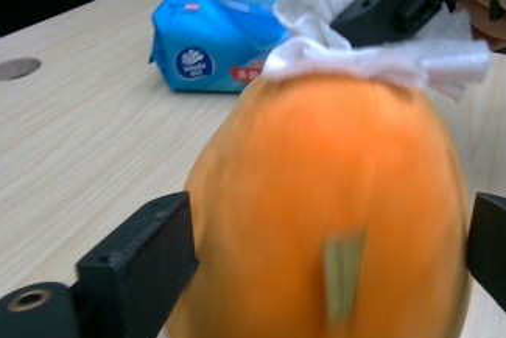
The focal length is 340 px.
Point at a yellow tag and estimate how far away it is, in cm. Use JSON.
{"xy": [343, 245], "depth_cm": 8.5}
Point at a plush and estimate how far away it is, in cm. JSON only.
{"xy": [326, 159], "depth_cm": 8.9}
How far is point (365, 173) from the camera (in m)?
0.09
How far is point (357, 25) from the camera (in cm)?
10.5
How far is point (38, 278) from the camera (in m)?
0.19
